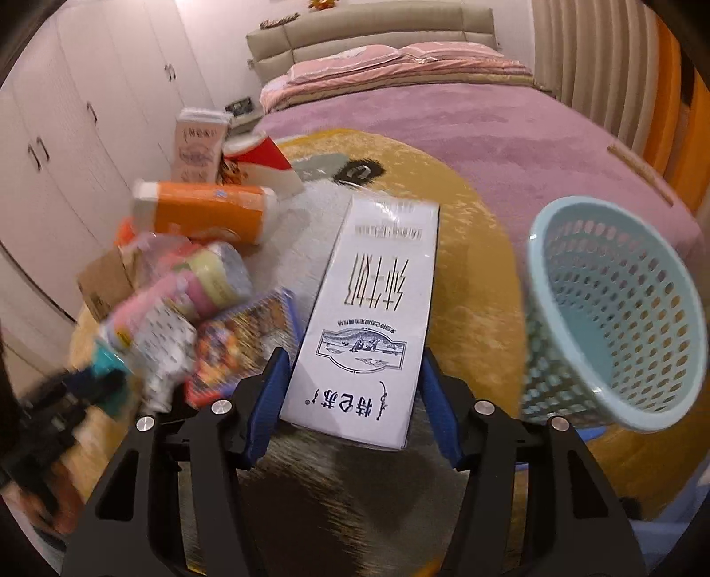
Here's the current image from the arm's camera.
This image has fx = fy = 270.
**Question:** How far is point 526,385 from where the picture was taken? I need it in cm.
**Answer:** I'd say 25.6 centimeters.

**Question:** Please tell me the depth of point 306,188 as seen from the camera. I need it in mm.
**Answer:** Roughly 278 millimeters.

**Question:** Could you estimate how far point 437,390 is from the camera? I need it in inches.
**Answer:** I'd say 3.5 inches.

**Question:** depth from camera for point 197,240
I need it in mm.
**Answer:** Its depth is about 195 millimeters.

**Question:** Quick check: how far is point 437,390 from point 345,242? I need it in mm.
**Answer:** It's about 88 millimeters.

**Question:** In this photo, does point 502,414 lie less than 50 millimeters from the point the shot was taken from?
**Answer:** No

